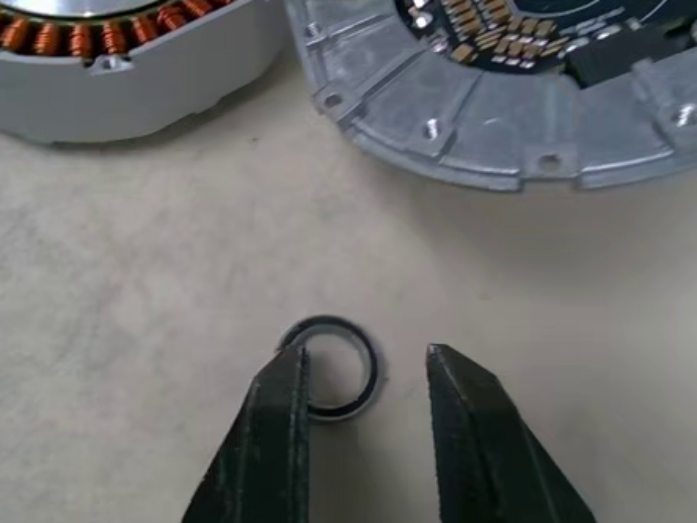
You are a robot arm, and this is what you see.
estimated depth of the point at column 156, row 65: 0.105 metres
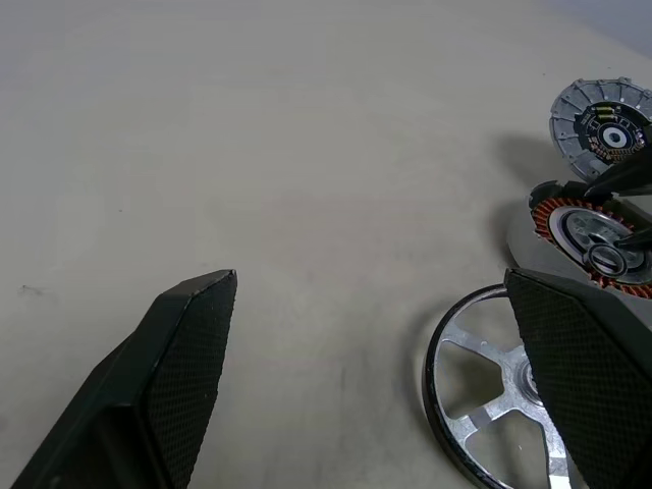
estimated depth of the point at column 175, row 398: 0.066 metres
